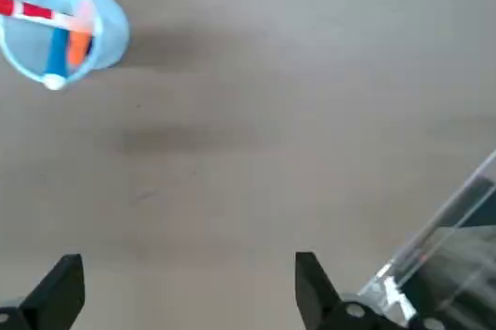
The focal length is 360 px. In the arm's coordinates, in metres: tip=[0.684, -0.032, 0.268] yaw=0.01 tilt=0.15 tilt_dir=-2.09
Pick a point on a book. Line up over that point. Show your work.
Book: at (472, 250)
Spot straight below the gripper: (222, 121)
Offset right in the image: about 0.262 m
Offset up in the image: about -0.124 m
Image right, in the arm's axes = (cos(yaw), sin(yaw)) = (cos(0.01), sin(0.01)) = (1.000, 0.010)
Image up, in the arm's axes = (-sin(yaw), cos(yaw)) = (-0.010, 1.000)
Move = offset right * image right + offset up * image up = 0.262 * (1.000, 0.010) + (-0.124) * (-0.010, 1.000) = (0.263, -0.121) m
Target = tip + move = (0.684, -0.032) + (0.263, -0.121) = (0.947, -0.153) m
Length of the move = sqrt(0.263^2 + (-0.121)^2) = 0.289 m
Lined up already (within 0.02 m)? 0.289 >= 0.02, so no
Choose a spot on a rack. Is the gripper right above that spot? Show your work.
Rack: at (454, 220)
Spot straight below the gripper: (222, 121)
Offset right in the image: about 0.261 m
Offset up in the image: about -0.109 m
Image right, in the arm's axes = (cos(yaw), sin(yaw)) = (cos(0.01), sin(0.01)) = (1.000, 0.010)
Image up, in the arm's axes = (-sin(yaw), cos(yaw)) = (-0.010, 1.000)
Move = offset right * image right + offset up * image up = 0.261 * (1.000, 0.010) + (-0.109) * (-0.010, 1.000) = (0.262, -0.106) m
Target = tip + move = (0.684, -0.032) + (0.262, -0.106) = (0.946, -0.138) m
Length of the move = sqrt(0.262^2 + (-0.106)^2) = 0.283 m
Lined up (within 0.02 m)? 0.283 >= 0.02, so no
